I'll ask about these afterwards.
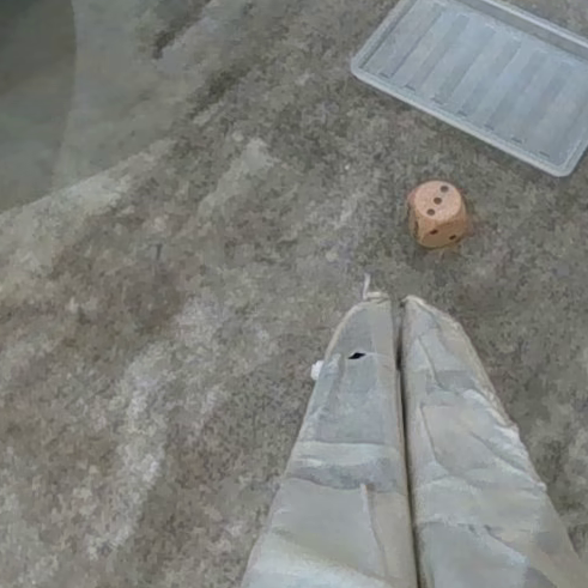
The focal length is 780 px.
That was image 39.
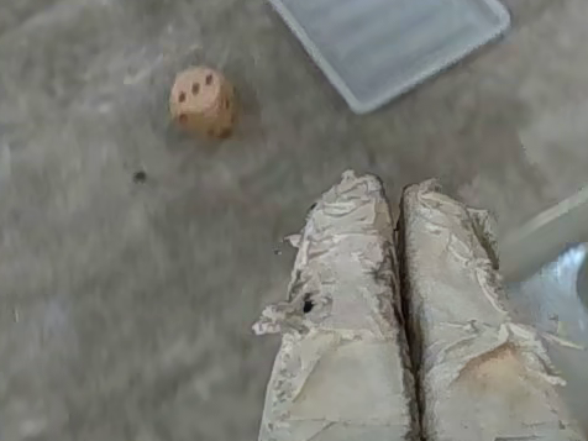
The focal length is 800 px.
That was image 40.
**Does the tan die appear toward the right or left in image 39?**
Right.

